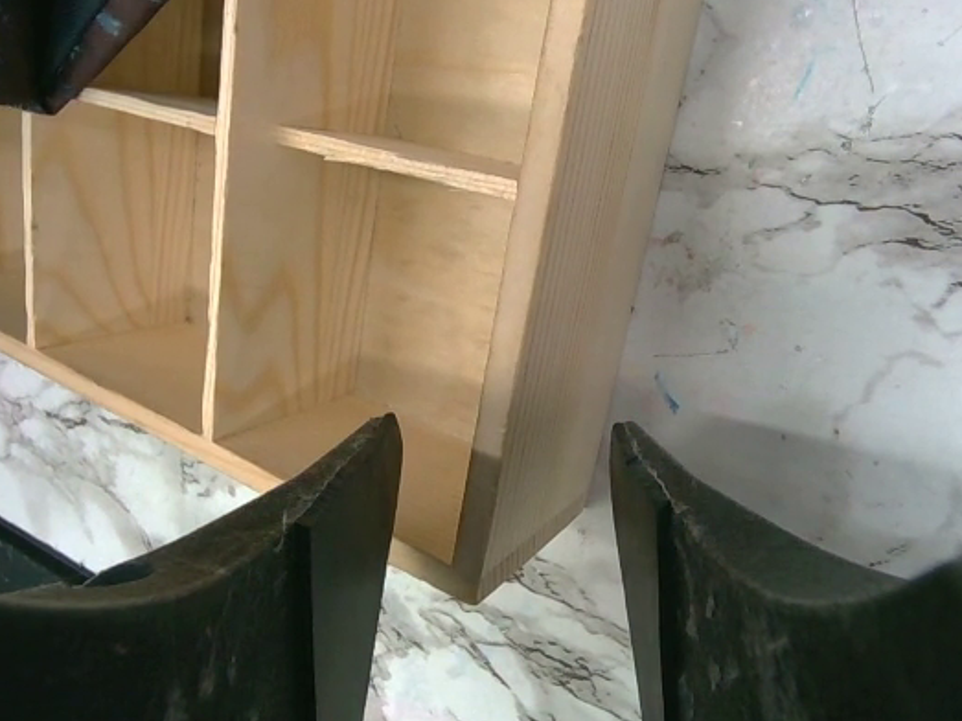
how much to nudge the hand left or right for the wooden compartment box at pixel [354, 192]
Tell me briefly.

About 4.0 centimeters to the left.

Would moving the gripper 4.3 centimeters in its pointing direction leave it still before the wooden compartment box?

yes

